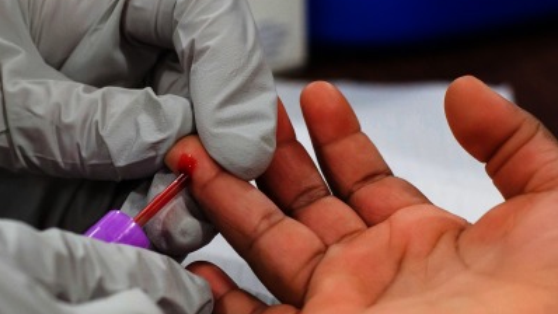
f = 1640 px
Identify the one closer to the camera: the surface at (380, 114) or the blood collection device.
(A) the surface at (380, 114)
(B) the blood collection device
(B) the blood collection device
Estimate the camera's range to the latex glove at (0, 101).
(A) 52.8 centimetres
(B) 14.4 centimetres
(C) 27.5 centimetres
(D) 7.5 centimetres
(A) 52.8 centimetres
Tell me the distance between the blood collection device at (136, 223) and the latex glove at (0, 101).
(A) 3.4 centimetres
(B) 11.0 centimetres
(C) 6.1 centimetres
(C) 6.1 centimetres
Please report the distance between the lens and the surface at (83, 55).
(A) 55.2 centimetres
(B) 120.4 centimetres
(A) 55.2 centimetres
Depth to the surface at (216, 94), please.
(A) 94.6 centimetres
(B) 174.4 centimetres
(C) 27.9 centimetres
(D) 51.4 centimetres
(D) 51.4 centimetres
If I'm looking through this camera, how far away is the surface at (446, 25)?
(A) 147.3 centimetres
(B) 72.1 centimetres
(B) 72.1 centimetres
